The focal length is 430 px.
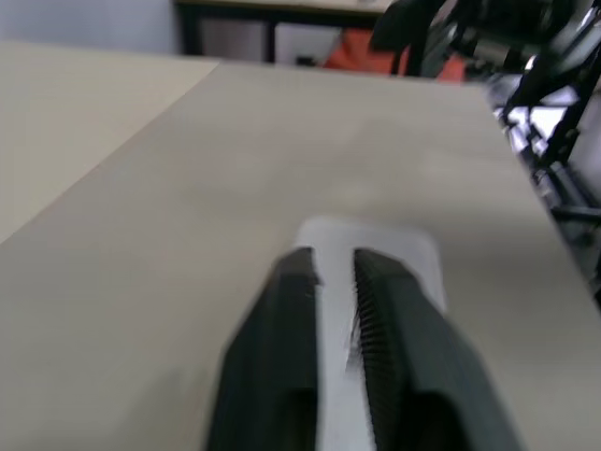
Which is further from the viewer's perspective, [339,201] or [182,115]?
[182,115]

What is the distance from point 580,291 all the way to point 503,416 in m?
0.242

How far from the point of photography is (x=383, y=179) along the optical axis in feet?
1.168

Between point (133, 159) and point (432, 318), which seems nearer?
point (432, 318)

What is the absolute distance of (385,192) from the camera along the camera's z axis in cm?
33.8

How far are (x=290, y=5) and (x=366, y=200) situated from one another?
2.575 ft

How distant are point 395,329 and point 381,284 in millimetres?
11

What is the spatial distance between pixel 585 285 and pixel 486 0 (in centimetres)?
18.7

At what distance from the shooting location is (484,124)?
0.480 metres

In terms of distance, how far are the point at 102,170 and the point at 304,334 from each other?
344 mm

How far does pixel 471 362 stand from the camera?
6.4 centimetres

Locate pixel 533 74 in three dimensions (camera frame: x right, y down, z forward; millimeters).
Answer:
(146, -94, 263)

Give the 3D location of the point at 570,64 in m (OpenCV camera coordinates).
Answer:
(0.162, -0.097, 0.252)

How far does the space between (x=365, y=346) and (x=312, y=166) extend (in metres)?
0.302

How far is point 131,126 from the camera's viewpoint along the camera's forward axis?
434 millimetres

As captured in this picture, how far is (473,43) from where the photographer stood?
0.282m

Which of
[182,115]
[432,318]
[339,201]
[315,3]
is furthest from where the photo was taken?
[315,3]

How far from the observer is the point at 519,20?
259mm

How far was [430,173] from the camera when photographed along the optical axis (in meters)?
0.368

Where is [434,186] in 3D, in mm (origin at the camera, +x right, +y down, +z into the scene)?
(110, -32, 348)

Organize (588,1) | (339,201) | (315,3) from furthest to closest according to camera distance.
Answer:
(315,3) → (339,201) → (588,1)

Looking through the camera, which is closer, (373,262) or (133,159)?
(373,262)

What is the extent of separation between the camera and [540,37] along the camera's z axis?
256 mm
